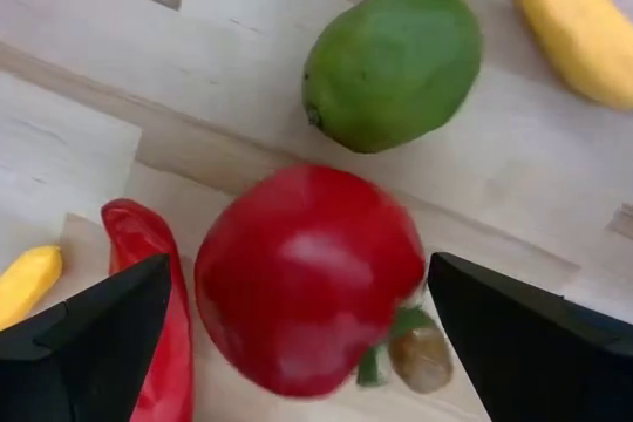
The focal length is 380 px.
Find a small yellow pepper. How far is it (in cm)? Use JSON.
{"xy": [12, 292], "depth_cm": 14.9}
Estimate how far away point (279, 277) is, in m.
0.09
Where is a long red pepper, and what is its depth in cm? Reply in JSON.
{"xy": [176, 340], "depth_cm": 13.6}
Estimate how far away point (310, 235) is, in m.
0.09
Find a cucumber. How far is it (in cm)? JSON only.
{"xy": [393, 70], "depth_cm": 10.2}
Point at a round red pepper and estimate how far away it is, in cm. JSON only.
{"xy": [304, 276], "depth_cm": 9.1}
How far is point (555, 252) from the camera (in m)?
0.15
